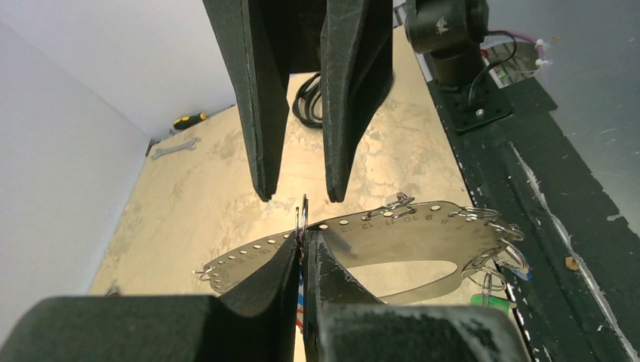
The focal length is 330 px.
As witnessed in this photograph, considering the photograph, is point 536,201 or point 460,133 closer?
point 536,201

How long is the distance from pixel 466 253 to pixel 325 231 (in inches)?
2.89

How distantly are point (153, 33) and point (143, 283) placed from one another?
0.519m

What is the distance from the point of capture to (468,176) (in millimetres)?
384

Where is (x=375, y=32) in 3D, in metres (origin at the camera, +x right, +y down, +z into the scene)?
(0.021, -0.063, 0.134)

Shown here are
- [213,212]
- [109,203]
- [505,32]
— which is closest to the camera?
[505,32]

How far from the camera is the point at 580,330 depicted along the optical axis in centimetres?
25.8

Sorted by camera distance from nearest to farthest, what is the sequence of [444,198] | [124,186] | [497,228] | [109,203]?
1. [497,228]
2. [444,198]
3. [109,203]
4. [124,186]

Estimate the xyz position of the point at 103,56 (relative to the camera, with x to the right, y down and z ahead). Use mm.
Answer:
(-507, -291, 735)

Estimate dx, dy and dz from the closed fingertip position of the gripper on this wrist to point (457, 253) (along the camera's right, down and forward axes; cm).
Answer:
(7.6, 1.1, 1.7)

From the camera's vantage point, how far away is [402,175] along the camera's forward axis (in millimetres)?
431

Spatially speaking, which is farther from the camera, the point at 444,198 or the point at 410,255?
the point at 444,198

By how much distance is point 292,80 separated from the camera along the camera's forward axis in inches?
28.25

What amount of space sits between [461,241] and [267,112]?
0.110 meters

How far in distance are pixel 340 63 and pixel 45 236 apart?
760mm

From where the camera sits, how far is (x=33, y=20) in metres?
0.670

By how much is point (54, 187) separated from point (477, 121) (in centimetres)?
79.7

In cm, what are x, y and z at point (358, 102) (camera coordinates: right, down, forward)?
(1.4, -3.4, 13.5)

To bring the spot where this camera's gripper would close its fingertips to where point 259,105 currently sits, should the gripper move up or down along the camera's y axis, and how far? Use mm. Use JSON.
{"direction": "up", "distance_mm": 53}

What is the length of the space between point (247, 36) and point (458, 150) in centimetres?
35.6

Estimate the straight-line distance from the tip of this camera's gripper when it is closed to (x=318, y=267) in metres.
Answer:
0.043

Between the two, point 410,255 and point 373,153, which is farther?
point 373,153

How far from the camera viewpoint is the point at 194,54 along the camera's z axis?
73.4 centimetres

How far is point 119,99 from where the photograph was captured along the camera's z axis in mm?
830

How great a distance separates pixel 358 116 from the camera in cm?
13.4

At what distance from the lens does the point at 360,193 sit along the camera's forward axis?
44.6 centimetres

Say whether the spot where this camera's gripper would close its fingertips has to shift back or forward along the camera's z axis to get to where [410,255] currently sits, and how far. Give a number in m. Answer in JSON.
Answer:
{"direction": "forward", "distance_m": 0.021}
